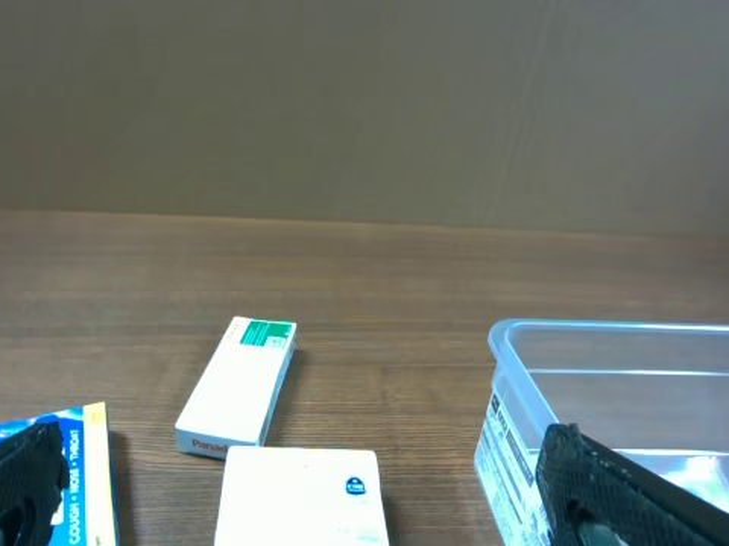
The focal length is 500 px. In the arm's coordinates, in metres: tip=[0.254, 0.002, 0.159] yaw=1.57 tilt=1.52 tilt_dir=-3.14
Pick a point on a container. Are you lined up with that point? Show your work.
Container: at (670, 389)
Where the gripper would land if lowered straight down: below the image
Offset right in the image ≈ 0.231 m
Offset up in the image ≈ 0.161 m
Image right, in the arm's axes = (cos(yaw), sin(yaw)) = (cos(1.57), sin(1.57)) = (0.001, 1.000)
Image up, in the arm's axes = (-sin(yaw), cos(yaw)) = (-1.000, 0.001)
Move = offset right × image right + offset up × image up = 0.231 × (0.001, 1.000) + 0.161 × (-1.000, 0.001) = (-0.161, 0.231) m
Target = tip + move = (0.254, 0.002) + (-0.161, 0.231) = (0.093, 0.233) m
Distance to move = √((-0.161)² + 0.231²) = 0.282 m
Lined up (within 0.02 m)? 0.282 ≥ 0.02, so no
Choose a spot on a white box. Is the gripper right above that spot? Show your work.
White box: at (228, 411)
Where the gripper would land if lowered straight down: below the image
Offset right in the image ≈ -0.037 m
Offset up in the image ≈ 0.155 m
Image right, in the arm's axes = (cos(yaw), sin(yaw)) = (cos(1.57), sin(1.57)) = (0.001, 1.000)
Image up, in the arm's axes = (-sin(yaw), cos(yaw)) = (-1.000, 0.001)
Move = offset right × image right + offset up × image up = -0.037 × (0.001, 1.000) + 0.155 × (-1.000, 0.001) = (-0.155, -0.037) m
Target = tip + move = (0.254, 0.002) + (-0.155, -0.037) = (0.099, -0.035) m
Distance to move = √((-0.155)² + (-0.037)²) = 0.159 m
Lined up (within 0.02 m)? 0.159 ≥ 0.02, so no
